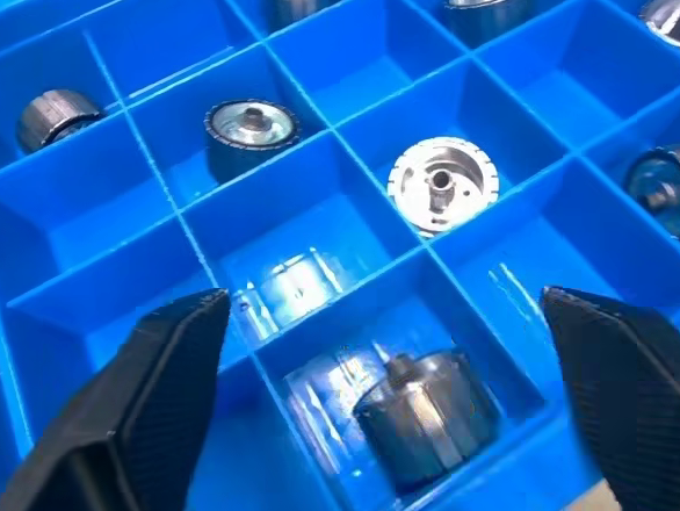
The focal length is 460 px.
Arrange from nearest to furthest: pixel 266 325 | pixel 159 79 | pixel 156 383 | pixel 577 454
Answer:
1. pixel 156 383
2. pixel 577 454
3. pixel 266 325
4. pixel 159 79

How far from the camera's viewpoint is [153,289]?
0.168 meters

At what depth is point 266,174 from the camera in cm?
15.9

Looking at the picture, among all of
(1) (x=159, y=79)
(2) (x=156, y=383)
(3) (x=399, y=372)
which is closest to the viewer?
(2) (x=156, y=383)

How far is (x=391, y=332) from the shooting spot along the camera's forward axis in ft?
0.538

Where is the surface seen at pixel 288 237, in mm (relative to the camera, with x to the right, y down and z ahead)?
(-21, -7, 183)

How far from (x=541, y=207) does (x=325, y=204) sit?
0.270 feet

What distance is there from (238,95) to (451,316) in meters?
0.122

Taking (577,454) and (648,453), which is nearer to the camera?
(648,453)

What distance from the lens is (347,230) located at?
18.2cm

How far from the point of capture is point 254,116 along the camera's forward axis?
6.87 inches

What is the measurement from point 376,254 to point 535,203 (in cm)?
6.0

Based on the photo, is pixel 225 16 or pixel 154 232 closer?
pixel 154 232

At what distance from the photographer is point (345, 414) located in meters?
0.153

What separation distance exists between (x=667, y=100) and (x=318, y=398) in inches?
6.11

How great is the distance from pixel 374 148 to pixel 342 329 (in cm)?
7.3

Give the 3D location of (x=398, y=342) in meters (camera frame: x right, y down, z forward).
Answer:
(0.020, 0.030, 0.162)

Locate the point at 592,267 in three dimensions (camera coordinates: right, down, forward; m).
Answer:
(0.091, 0.004, 0.167)

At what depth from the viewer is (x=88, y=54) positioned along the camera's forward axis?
7.45 inches

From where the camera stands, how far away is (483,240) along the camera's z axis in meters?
0.165

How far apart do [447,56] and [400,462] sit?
150 millimetres

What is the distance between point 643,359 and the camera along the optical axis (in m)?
0.070
